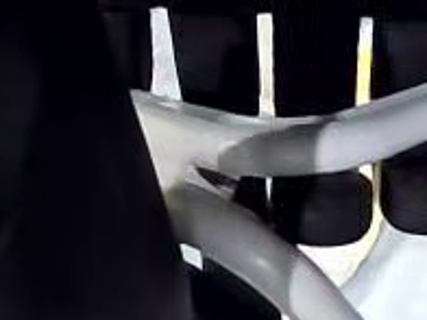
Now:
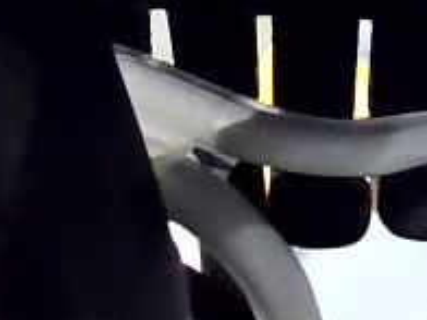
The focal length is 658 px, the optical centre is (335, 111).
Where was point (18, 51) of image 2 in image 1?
on the gripper
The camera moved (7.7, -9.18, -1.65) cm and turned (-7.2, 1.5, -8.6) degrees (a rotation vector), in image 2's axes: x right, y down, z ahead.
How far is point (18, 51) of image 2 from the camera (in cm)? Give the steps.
Same point in image 1: it moves with the camera, so can't triangulate
Depth ≈ 4.9 cm
